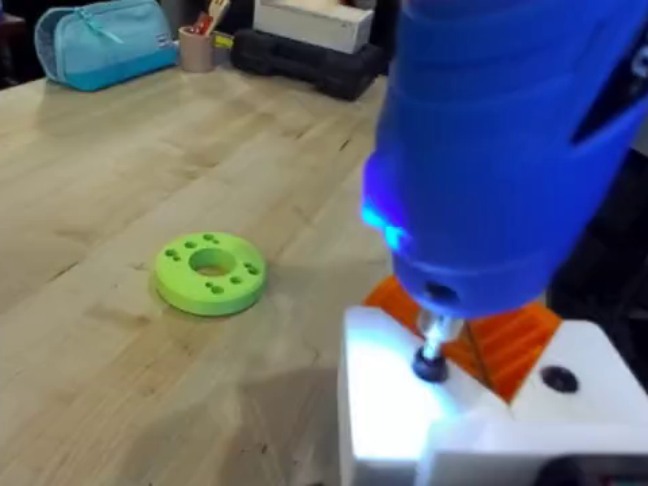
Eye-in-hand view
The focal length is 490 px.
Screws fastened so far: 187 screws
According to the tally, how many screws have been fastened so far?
So far, 187 screws have been fastened.

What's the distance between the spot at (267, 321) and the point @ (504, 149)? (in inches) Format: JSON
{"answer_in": 12.3}

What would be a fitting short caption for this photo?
Green disc on a wooden workbench

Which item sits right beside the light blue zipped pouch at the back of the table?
A small pinkish cup holding some tools or utensils is next to the pouch.

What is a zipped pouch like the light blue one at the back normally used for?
It is normally used for storing and carrying small items such as pens and pencils.

